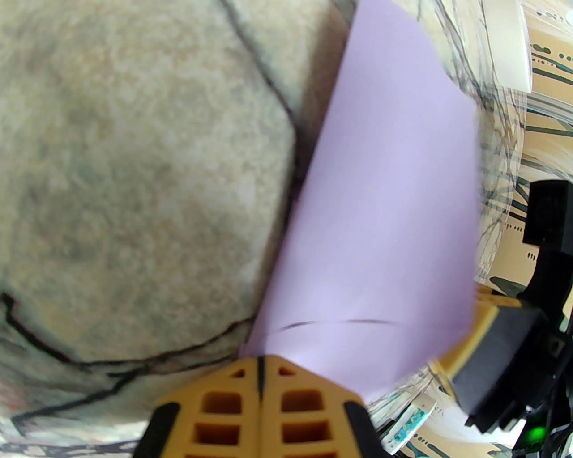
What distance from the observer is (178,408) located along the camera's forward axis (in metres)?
0.058

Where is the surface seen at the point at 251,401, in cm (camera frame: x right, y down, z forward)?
(-0.2, 4.4, 6.3)

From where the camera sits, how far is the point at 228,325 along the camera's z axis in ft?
0.259

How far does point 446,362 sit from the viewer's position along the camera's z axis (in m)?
0.096

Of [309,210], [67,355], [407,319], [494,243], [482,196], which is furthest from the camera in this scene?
[494,243]

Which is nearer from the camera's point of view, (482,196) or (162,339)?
(162,339)

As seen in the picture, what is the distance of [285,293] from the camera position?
82 millimetres

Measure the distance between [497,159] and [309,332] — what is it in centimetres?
27.9

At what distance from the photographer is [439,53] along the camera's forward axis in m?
0.099

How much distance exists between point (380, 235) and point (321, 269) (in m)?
0.023

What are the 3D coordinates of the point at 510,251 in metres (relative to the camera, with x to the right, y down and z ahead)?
(0.561, 0.070, 0.473)

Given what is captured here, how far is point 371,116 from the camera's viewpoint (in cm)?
7.6

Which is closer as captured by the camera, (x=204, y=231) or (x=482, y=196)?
(x=204, y=231)

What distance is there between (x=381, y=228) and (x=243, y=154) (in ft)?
0.170

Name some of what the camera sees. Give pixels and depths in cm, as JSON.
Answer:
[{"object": "paper plane", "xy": [381, 214], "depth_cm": 8.7}]

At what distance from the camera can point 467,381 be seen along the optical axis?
89 mm

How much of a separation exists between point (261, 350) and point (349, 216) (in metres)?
0.049

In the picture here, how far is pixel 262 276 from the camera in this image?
8.0cm
